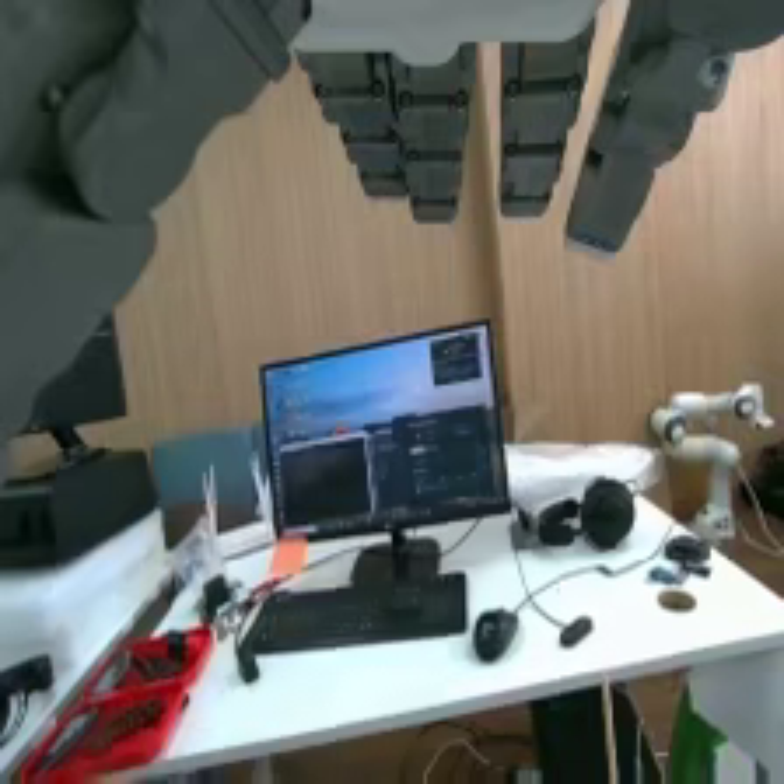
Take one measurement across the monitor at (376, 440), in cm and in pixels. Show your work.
True size ≈ 52.9 cm
Endpoints: (271, 452), (497, 427)
Apparent size = √((497 − 271)² + (452 − 427)²) = 227 px
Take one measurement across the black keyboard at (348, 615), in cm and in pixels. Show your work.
True size ≈ 43.1 cm
Endpoints: (255, 626), (463, 603)
Apparent size = √((463 − 255)² + (626 − 603)²) = 209 px
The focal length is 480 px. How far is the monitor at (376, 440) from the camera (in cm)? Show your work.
Distance = focal length × true size / apparent size = 480 × 52.9 / 227 = 111.9 cm
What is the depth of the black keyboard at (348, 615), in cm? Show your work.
Distance = focal length × true size / apparent size = 480 × 43.1 / 209 = 99.0 cm
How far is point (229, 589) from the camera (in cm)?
112.2
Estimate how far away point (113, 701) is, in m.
0.83
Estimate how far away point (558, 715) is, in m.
1.06
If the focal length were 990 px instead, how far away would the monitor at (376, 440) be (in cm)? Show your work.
Distance = focal length × true size / apparent size = 990 × 52.9 / 227 = 230.7 cm
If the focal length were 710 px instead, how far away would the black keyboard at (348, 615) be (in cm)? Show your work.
Distance = focal length × true size / apparent size = 710 × 43.1 / 209 = 146.4 cm
